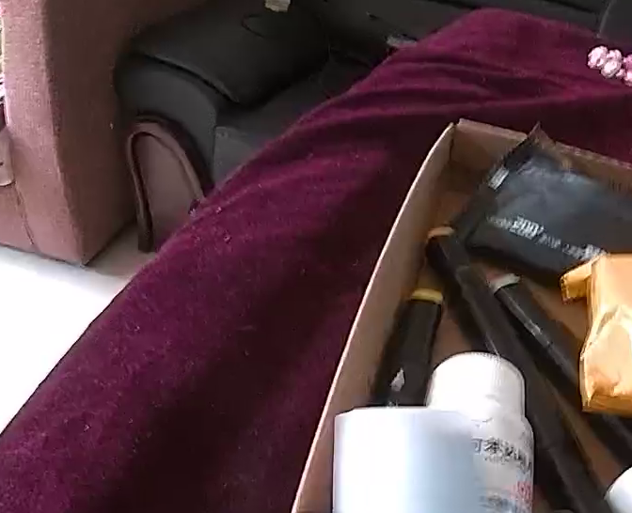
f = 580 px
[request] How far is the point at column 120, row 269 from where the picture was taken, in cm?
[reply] 136.6 cm
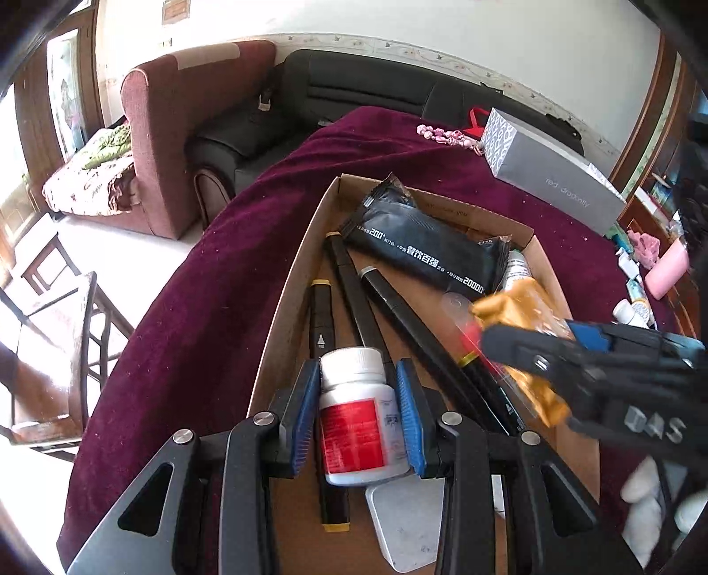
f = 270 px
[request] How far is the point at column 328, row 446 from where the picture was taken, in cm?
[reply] 8.7 cm
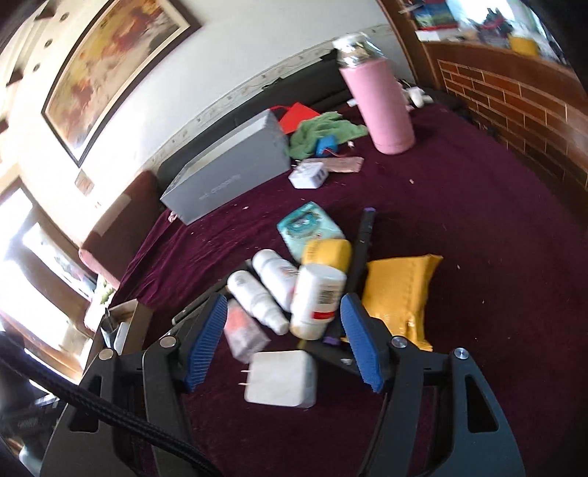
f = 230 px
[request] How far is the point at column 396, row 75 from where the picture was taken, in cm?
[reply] 103.7 cm
